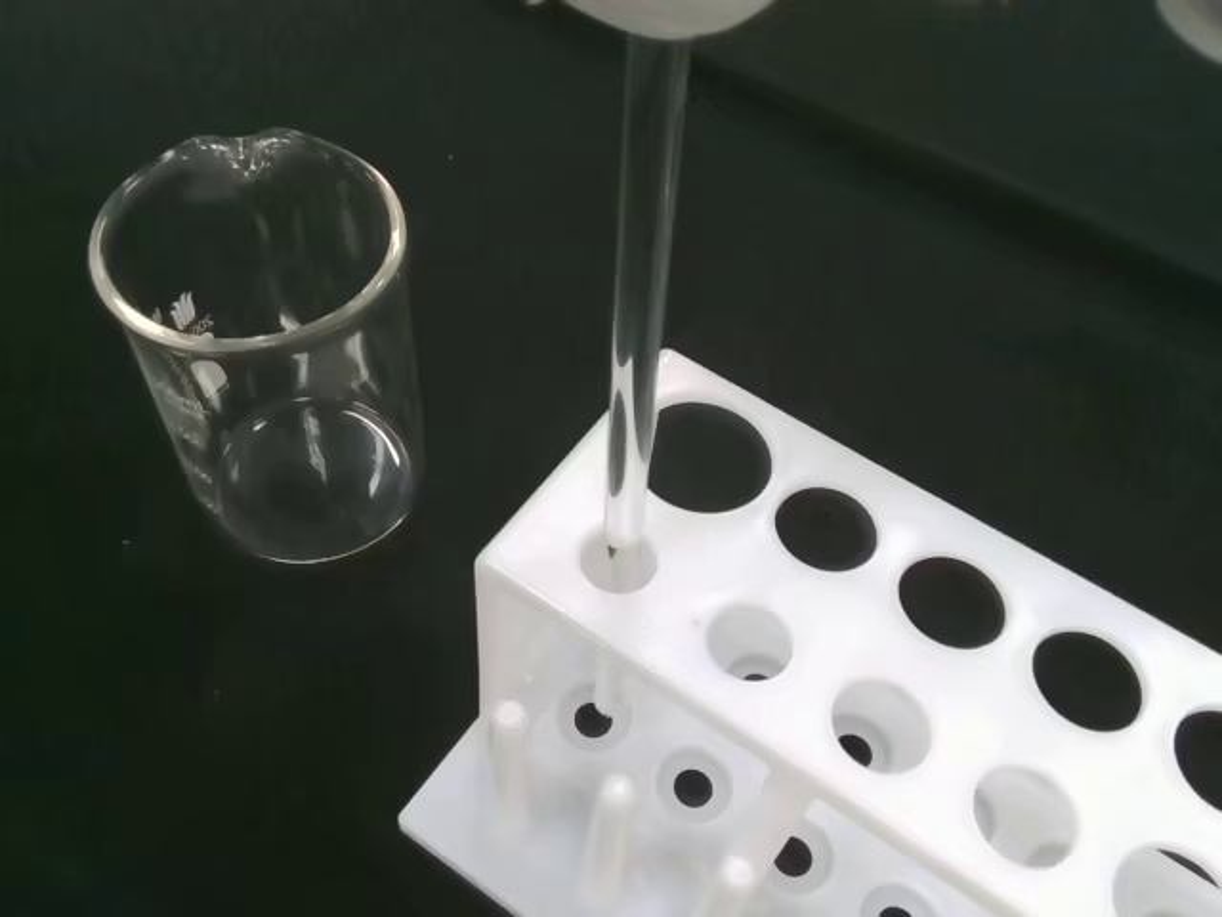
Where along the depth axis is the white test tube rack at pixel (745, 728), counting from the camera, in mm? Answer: Depth: 216 millimetres.
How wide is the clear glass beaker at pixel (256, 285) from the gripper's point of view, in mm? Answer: Roughly 66 millimetres.
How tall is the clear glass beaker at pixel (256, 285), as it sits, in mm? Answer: It's 100 millimetres tall.
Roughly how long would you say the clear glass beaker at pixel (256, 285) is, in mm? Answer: Looks like 114 millimetres.
